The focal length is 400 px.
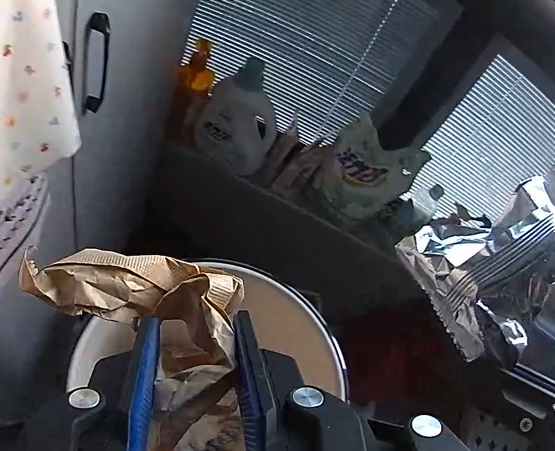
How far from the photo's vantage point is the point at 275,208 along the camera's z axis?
2.930ft

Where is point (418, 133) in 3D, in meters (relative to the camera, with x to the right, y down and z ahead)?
(0.310, -0.192, 0.801)

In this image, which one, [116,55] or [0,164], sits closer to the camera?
[0,164]

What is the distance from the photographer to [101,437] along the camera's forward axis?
0.213ft

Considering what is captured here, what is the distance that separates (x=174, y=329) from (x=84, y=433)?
0.061 metres

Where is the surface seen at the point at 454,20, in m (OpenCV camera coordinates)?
(0.341, -0.361, 0.599)

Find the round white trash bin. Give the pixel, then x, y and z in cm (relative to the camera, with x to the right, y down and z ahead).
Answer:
(312,328), at (3.5, 9.6, 36.2)

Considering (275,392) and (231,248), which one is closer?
(275,392)

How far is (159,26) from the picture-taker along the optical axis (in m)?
0.452

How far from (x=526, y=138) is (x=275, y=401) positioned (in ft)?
2.891

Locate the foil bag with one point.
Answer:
[514, 264]

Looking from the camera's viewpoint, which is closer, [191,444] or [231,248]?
[191,444]

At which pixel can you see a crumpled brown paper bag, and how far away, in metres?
(142, 293), 0.120 metres

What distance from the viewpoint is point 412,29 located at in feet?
2.112

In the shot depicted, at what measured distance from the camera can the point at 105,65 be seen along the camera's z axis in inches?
13.10

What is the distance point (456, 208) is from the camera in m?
0.840

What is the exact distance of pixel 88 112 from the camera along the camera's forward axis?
388 millimetres

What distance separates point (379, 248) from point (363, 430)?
86.2cm

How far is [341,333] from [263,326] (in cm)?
81.4

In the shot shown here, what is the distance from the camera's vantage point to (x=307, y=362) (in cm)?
36.6
